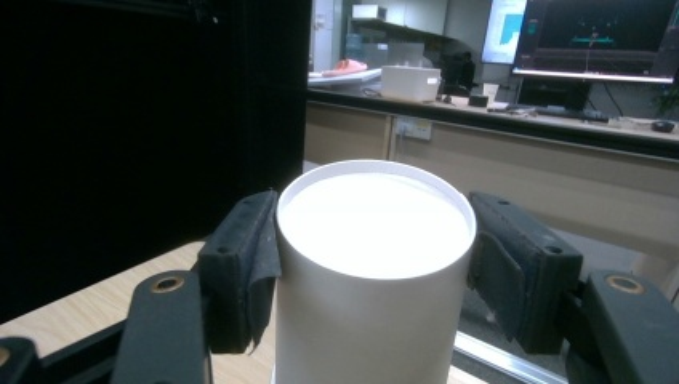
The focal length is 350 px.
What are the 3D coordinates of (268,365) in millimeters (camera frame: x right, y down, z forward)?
(-72, 176, 351)

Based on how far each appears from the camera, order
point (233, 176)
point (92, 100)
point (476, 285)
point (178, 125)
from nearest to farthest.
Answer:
point (476, 285) < point (92, 100) < point (178, 125) < point (233, 176)

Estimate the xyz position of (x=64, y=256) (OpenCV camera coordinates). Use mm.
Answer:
(-856, 203, 1078)

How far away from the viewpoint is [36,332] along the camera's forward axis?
369mm

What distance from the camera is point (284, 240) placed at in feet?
0.274

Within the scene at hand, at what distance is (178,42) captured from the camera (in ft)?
3.885

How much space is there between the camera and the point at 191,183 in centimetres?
136.3

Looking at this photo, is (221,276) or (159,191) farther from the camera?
(159,191)

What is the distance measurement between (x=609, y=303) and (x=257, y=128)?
1425 mm

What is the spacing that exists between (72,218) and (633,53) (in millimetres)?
2205

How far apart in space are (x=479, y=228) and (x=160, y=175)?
135.7 centimetres

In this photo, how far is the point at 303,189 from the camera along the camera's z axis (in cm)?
10.1

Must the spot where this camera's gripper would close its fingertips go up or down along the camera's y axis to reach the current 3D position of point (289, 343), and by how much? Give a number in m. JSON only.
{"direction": "down", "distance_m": 0.034}

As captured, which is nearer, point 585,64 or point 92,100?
point 92,100

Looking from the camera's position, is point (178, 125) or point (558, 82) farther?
point (558, 82)

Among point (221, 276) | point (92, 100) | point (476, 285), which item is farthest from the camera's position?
point (92, 100)

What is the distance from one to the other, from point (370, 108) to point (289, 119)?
1.158ft

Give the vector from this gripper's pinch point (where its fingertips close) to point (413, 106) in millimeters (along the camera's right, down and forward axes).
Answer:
(228, -277, 988)

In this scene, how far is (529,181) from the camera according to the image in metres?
1.405

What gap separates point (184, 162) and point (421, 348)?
4.546 ft

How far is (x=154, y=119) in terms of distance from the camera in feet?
3.908

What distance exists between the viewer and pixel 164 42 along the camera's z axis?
1.150 m

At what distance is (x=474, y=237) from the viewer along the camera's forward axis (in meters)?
0.085

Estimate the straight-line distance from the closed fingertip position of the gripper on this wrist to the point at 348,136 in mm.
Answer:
1830

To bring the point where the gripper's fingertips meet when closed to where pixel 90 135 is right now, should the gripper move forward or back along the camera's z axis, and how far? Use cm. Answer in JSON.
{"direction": "forward", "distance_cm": 94.0}

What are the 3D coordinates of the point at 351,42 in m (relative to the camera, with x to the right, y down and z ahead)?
(0.120, -1.441, 3.346)
